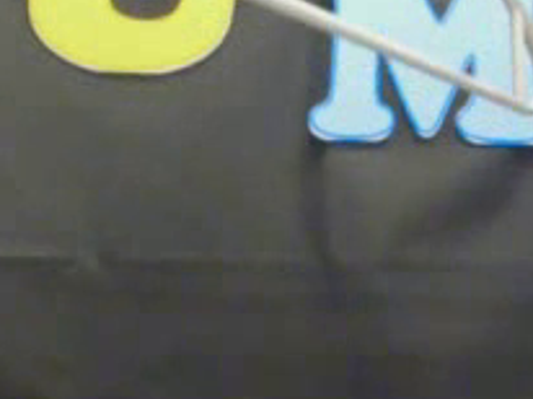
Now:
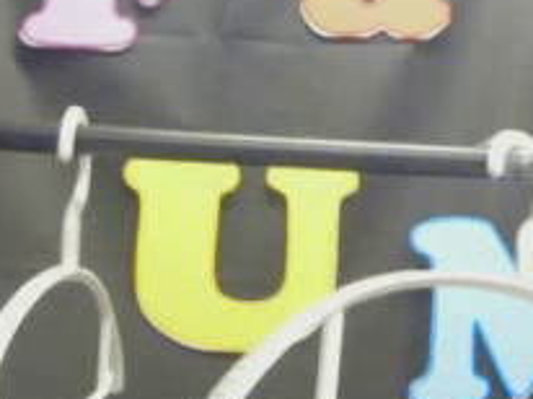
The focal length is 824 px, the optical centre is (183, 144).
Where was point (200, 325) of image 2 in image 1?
[94, 45]
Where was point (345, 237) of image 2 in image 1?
out of view
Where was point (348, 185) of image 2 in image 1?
out of view
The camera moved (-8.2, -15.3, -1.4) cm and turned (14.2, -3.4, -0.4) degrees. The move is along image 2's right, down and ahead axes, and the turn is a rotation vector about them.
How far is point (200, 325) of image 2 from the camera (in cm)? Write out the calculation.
Match in image 1: (94, 45)
Lens distortion: too large to triangulate
Depth ≈ 110.3 cm
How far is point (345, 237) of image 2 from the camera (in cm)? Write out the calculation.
Match in image 1: out of view, so can't triangulate
Depth ≈ 116.7 cm
